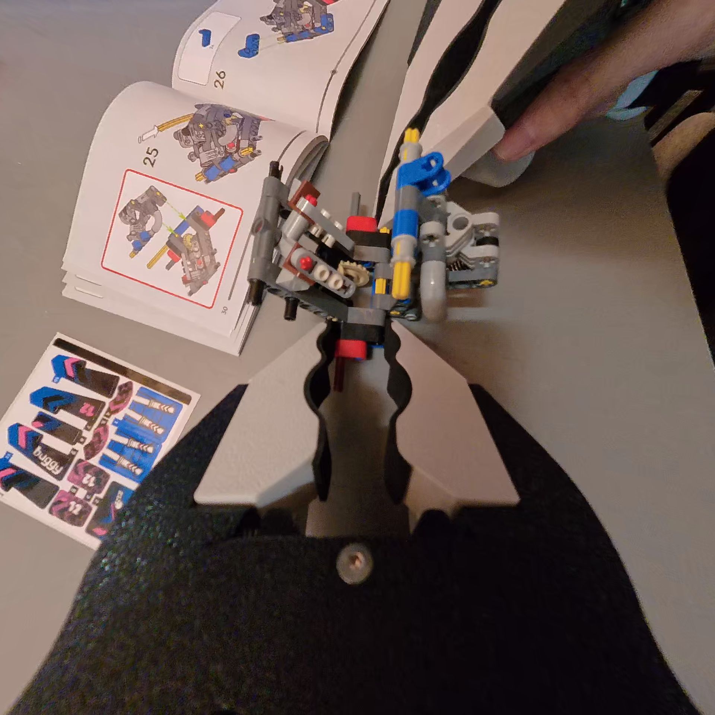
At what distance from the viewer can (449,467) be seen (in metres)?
0.070

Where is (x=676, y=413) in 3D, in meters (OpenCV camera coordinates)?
(0.151, 0.027, 0.142)

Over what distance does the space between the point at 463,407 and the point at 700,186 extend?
209 millimetres

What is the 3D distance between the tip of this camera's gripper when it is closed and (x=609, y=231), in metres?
0.147

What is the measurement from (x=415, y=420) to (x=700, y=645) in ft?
0.540

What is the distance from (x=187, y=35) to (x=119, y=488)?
0.851 feet

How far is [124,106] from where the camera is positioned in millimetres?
156

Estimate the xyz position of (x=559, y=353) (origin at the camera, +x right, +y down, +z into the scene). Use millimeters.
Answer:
(101, -2, 149)

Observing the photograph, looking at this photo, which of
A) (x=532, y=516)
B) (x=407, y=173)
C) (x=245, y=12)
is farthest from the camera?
(x=245, y=12)

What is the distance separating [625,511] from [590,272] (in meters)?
0.116

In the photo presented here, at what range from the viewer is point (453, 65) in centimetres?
12.3

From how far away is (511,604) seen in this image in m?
0.045

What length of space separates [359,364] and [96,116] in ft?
0.738

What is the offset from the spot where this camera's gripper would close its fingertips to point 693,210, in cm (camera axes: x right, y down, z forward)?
(18.6, -6.7, 1.4)

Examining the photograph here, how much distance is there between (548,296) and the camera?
6.14 inches

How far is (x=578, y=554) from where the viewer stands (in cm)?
5.5

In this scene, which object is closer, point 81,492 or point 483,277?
point 483,277

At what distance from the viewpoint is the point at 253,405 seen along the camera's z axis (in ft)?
0.287

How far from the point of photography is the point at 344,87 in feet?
0.612

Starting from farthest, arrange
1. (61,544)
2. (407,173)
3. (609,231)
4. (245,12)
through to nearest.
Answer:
(245,12)
(609,231)
(61,544)
(407,173)

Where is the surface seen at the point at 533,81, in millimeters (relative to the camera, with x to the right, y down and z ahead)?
(57, -89, 97)

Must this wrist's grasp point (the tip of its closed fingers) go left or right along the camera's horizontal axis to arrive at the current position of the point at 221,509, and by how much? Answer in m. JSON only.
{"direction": "left", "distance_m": 0.028}

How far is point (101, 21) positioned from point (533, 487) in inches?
14.03

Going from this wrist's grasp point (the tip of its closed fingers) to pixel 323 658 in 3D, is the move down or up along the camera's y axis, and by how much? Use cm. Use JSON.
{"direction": "down", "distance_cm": 5.5}

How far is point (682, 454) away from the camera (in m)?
0.138

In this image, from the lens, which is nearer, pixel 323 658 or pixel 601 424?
pixel 323 658

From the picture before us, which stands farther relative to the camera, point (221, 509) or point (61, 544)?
point (61, 544)
